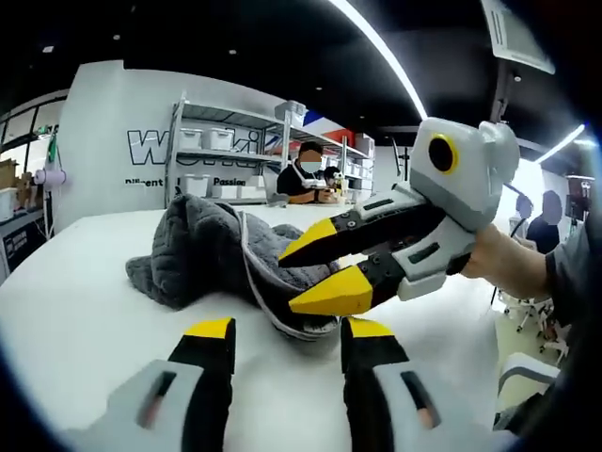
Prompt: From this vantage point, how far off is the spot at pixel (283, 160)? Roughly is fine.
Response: 101 in

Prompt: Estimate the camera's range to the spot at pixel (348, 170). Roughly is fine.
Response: 158 in

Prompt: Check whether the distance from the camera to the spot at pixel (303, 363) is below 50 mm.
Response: No

